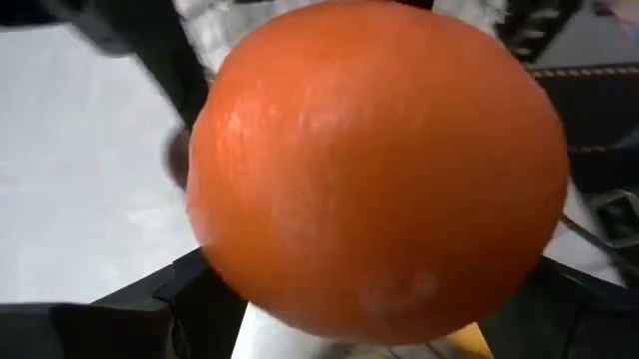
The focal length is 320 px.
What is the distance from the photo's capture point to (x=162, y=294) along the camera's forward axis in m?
0.061

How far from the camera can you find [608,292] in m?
0.061

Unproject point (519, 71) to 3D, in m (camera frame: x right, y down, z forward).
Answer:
(0.042, -0.024, 0.069)

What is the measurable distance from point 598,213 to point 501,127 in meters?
0.354

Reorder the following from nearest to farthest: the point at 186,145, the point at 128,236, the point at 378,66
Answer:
1. the point at 378,66
2. the point at 186,145
3. the point at 128,236

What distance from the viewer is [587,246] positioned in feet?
1.020

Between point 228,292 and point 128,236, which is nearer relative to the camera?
point 228,292

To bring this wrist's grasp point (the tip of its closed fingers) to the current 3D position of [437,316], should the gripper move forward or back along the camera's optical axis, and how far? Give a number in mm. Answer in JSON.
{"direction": "back", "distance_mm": 39}

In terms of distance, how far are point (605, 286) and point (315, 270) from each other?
0.058m

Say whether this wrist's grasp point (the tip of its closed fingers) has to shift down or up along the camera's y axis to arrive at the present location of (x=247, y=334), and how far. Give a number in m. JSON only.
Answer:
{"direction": "down", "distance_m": 0.109}

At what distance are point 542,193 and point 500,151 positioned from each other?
0.014m

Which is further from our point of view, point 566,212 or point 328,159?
point 566,212

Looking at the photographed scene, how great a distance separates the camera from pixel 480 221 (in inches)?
2.55

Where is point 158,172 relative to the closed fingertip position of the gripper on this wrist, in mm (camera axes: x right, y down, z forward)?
(-183, -30, 229)

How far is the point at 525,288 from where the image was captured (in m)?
0.070

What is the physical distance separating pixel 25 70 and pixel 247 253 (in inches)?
19.97

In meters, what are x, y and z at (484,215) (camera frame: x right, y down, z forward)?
(0.032, 0.007, 0.064)

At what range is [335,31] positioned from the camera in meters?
0.065

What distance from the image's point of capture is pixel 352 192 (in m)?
0.063

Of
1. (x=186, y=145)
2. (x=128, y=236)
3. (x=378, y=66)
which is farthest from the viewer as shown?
(x=128, y=236)

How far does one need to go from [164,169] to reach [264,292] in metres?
0.311

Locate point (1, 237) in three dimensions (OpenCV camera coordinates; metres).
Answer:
(-0.304, 0.052, 0.303)

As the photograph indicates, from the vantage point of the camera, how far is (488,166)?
0.063 meters

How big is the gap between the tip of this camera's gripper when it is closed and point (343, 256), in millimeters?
45

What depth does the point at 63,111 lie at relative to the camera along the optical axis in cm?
37.2
